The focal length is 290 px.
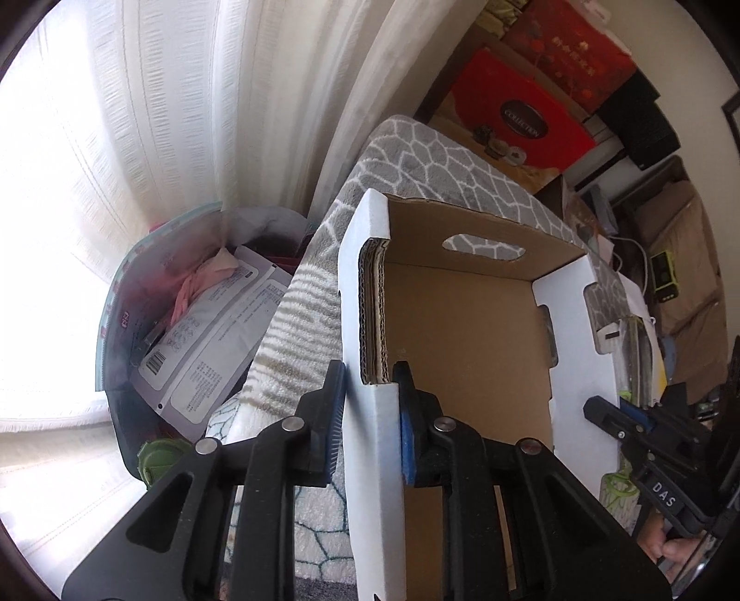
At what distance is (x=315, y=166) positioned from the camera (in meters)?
0.376

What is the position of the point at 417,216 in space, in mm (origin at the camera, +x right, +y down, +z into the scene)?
(26, -40, 139)

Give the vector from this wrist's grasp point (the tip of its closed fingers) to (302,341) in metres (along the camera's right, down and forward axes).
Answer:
(-0.034, -0.010, 0.017)

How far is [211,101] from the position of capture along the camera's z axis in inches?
6.84

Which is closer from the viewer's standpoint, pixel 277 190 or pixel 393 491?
pixel 393 491

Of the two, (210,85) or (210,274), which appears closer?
(210,85)

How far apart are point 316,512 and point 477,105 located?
662 mm

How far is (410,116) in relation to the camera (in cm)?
43.3

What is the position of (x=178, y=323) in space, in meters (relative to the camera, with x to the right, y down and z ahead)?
(-0.289, 0.043, 0.364)

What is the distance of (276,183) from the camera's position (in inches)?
14.90

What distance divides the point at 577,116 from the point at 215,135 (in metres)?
0.716

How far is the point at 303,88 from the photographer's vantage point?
23.0cm

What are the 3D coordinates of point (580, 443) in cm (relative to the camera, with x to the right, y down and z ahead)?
(17.2, 11.9, 15.7)

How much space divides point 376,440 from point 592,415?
0.568ft

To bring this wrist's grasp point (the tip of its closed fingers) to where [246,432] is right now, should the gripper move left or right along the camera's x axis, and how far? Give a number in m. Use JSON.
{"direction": "left", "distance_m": 0.060}

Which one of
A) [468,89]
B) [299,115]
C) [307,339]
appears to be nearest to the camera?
[307,339]

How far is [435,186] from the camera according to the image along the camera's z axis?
0.220 meters

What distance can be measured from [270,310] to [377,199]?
0.355m

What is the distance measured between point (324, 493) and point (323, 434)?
83mm

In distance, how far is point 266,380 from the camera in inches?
5.30

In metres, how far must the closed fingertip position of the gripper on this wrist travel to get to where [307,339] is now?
0.038

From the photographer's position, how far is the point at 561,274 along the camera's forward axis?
189 millimetres

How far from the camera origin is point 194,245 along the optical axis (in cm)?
37.0

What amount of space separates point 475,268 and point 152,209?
35.3 centimetres

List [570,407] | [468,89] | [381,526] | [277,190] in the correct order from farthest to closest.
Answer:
[468,89] → [277,190] → [570,407] → [381,526]

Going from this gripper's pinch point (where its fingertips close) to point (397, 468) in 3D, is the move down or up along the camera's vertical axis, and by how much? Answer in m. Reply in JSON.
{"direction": "down", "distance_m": 0.020}
